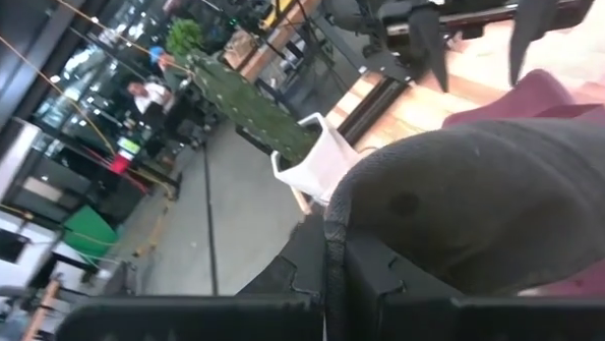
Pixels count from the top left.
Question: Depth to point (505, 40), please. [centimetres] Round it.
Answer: Its depth is about 56 centimetres.

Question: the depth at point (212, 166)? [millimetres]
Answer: Roughly 4099 millimetres.

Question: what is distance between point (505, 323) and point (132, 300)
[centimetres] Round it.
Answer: It comes to 4 centimetres.

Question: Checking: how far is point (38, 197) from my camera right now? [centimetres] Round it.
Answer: Roughly 417 centimetres.

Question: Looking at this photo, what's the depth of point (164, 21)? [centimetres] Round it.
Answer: Around 395 centimetres.

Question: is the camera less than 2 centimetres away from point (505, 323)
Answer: no

